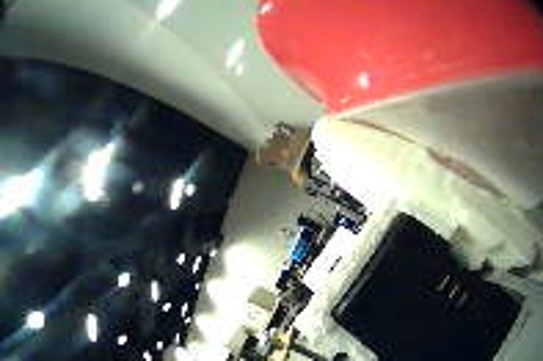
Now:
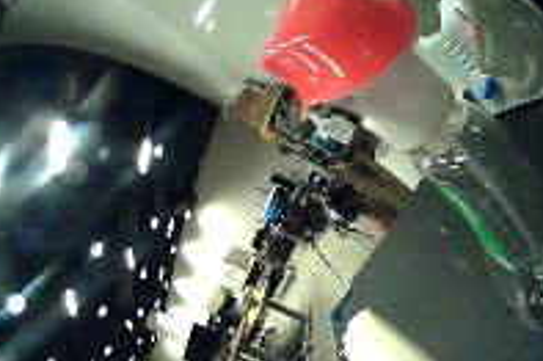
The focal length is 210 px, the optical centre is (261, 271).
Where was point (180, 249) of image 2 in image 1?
[204, 286]
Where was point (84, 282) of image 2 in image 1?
[107, 308]
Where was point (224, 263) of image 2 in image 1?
[248, 303]
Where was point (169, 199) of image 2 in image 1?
[196, 237]
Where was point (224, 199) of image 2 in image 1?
[250, 240]
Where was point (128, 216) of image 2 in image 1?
[155, 247]
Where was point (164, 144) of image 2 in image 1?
[194, 182]
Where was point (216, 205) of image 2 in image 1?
[242, 245]
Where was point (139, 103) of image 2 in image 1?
[173, 142]
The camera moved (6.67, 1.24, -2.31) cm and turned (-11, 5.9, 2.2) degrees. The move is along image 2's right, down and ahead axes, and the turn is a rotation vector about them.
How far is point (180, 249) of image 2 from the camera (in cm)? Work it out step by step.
Match in image 1: (204, 286)
Lens distortion: small
Corrected for the turn = (204, 286) rotated by (11, -5.9, -2.2) degrees = (180, 248)
Shift in y = 248 - 249 = -1 px, too small to triangulate
Estimated depth ≈ 634.6 cm
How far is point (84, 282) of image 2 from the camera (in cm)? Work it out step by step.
Match in image 1: (107, 308)
Lens distortion: too large to triangulate
Estimated depth ≈ 339.5 cm
